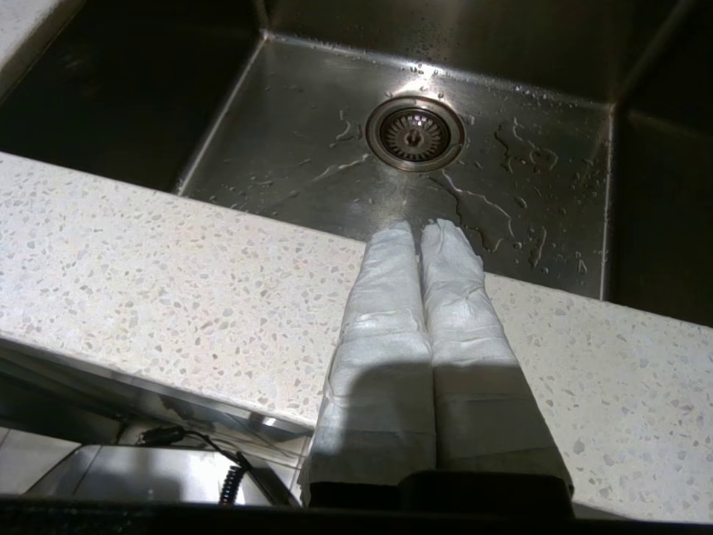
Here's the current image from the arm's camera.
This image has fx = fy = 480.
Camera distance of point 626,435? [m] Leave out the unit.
0.207
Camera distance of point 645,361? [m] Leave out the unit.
0.224
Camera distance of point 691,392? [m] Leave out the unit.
0.216
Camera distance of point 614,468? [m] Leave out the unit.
0.201
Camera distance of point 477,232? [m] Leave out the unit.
0.521
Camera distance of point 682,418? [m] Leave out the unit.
0.211
